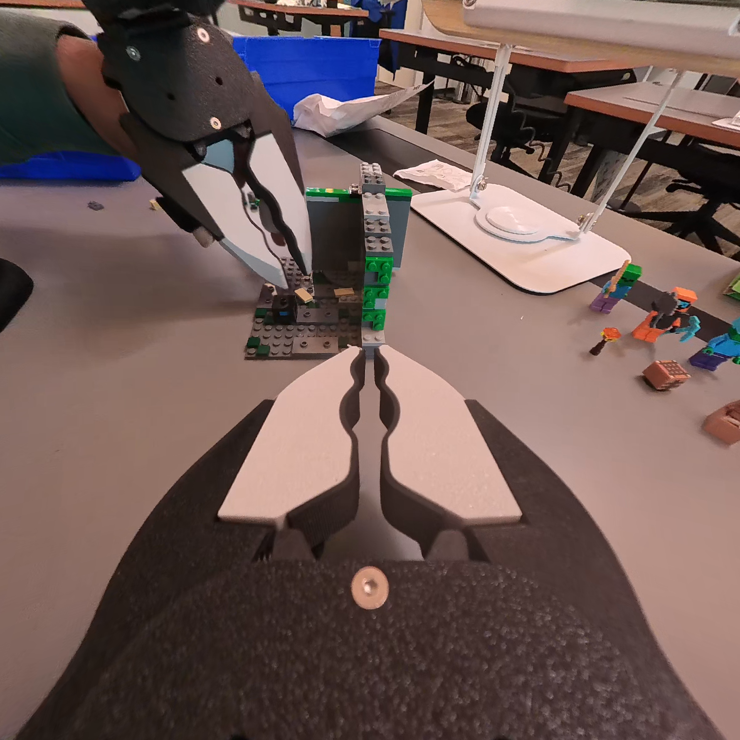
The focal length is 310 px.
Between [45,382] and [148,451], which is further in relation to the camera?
[45,382]

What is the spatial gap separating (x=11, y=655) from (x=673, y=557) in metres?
0.289

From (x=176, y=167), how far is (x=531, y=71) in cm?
179.8

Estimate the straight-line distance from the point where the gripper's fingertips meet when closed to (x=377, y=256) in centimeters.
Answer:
6.8

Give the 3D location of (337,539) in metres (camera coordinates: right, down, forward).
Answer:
(-0.016, 0.082, 0.150)

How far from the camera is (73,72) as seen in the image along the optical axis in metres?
0.187

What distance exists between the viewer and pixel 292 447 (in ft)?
0.260

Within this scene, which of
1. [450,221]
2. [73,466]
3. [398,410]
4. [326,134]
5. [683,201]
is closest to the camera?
[398,410]

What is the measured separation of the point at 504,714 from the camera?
38mm

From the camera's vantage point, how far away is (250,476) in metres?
0.072

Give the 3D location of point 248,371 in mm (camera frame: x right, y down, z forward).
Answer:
(-83, 1, 212)

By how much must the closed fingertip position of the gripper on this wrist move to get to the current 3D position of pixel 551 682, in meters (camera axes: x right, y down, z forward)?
(0.024, 0.049, -0.104)

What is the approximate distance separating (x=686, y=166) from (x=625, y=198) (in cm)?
123.6

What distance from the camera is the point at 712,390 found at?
0.225 metres

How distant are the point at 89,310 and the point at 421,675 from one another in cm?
31.1

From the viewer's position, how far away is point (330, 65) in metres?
0.549

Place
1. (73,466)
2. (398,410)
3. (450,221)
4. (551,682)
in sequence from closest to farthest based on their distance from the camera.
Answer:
(551,682) → (398,410) → (73,466) → (450,221)

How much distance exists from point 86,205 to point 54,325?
8.26 inches

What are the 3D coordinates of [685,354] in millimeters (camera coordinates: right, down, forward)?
(252, -12, 248)

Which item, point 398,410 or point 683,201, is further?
point 683,201

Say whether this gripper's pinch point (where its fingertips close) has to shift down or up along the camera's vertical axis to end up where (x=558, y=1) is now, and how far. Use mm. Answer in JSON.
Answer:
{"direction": "up", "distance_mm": 260}

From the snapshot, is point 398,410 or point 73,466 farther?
point 73,466

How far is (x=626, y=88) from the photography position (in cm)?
138.5

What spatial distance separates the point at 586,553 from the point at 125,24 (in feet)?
0.930

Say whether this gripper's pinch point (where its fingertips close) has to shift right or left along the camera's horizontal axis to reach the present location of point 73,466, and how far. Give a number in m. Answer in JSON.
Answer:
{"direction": "left", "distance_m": 0.157}

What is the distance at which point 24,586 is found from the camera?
0.430ft

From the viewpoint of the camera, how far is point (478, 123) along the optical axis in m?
1.914
